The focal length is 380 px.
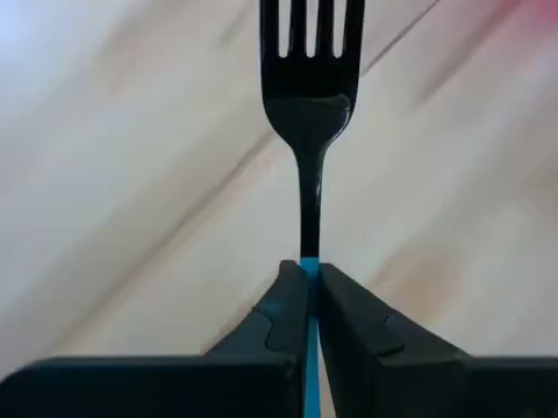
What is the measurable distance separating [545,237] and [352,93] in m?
0.209

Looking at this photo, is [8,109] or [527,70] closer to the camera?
[8,109]

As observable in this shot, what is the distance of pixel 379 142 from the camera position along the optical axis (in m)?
0.236

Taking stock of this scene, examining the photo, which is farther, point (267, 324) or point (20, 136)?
point (20, 136)

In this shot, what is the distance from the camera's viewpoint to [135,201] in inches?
8.06

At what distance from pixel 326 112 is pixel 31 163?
0.177 metres

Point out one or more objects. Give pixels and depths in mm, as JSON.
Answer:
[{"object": "teal-handled fork", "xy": [308, 129], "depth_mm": 101}]

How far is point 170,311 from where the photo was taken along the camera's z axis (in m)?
0.195

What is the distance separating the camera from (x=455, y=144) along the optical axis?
0.244m

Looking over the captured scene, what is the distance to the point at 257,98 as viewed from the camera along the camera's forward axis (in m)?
0.230

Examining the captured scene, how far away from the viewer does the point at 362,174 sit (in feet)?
0.752

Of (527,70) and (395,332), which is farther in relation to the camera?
(527,70)

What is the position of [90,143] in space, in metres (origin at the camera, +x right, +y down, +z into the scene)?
(-0.105, -0.037, 0.208)

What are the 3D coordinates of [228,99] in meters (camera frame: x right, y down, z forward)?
(-0.031, -0.066, 0.227)

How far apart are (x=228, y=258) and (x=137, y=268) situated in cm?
4.8

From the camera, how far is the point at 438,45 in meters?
0.260

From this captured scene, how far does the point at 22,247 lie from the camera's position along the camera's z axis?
19.1cm

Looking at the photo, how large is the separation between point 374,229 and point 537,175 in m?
0.123
